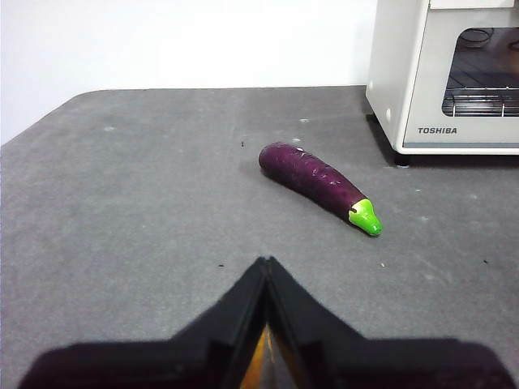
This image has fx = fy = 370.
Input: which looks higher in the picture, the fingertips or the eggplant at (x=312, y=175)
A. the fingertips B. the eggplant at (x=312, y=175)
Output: B
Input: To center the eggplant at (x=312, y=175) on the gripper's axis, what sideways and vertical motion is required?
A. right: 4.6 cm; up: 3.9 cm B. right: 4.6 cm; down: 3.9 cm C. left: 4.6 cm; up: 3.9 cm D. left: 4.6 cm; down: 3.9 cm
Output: B
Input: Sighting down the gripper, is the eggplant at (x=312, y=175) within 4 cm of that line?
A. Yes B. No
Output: B
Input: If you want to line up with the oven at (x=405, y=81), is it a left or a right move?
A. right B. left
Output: A
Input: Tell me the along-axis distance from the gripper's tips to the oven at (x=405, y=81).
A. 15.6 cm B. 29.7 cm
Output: B
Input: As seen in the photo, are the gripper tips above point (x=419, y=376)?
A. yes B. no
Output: A
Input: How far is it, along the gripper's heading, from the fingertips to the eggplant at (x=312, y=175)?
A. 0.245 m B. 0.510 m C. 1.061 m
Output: A
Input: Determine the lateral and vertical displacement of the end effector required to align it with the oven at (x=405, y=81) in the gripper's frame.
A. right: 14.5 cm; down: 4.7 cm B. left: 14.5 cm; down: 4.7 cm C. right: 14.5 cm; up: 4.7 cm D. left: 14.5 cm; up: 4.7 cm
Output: C
